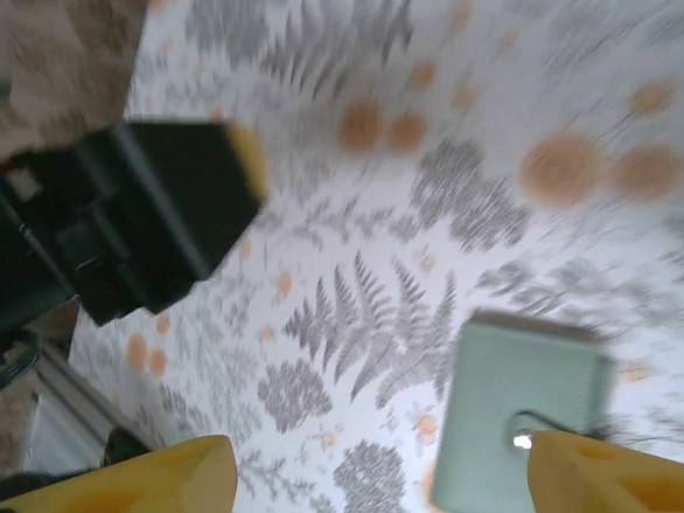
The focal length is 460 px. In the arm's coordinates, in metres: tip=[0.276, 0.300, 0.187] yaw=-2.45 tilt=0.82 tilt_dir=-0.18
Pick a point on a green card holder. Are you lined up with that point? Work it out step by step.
Green card holder: at (525, 421)
Going straight down, the gripper lands at: (569, 387)
Gap right in the picture ≈ -0.022 m
Gap up in the picture ≈ -0.018 m
Picture right, in the arm's axes = (cos(yaw), sin(yaw)) = (cos(-2.45), sin(-2.45)) = (-0.770, -0.638)
Picture up, in the arm's axes = (-sin(yaw), cos(yaw)) = (0.638, -0.770)
Move = gap right × picture right + gap up × picture up = -0.022 × (-0.770, -0.638) + (-0.018) × (0.638, -0.770) = (0.005, 0.028) m
New position = tip + move = (0.276, 0.300) + (0.005, 0.028) = (0.281, 0.328) m
Length of the move = √(0.005² + 0.028²) = 0.028 m
Lined up (within 0.02 m)? 0.028 ≥ 0.02, so no
